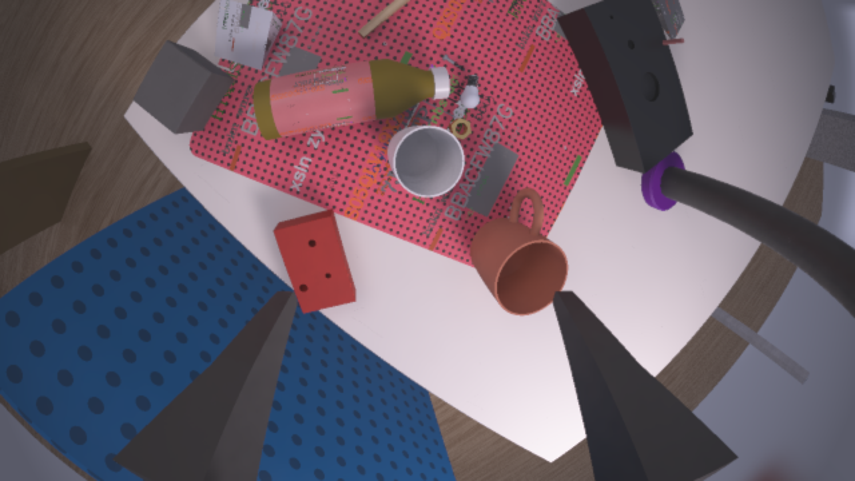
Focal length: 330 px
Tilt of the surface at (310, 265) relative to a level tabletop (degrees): 0
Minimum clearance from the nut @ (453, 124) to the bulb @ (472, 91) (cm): 1.2
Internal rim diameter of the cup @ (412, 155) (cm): 5.3
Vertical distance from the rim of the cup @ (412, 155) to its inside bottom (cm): 7.7
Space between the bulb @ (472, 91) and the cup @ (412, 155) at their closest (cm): 4.3
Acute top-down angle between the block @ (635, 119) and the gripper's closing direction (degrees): 59
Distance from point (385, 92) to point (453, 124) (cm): 8.7
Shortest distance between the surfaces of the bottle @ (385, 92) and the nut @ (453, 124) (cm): 2.9
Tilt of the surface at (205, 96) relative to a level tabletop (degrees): 89
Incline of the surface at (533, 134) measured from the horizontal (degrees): 0
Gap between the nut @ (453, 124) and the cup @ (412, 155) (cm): 1.8
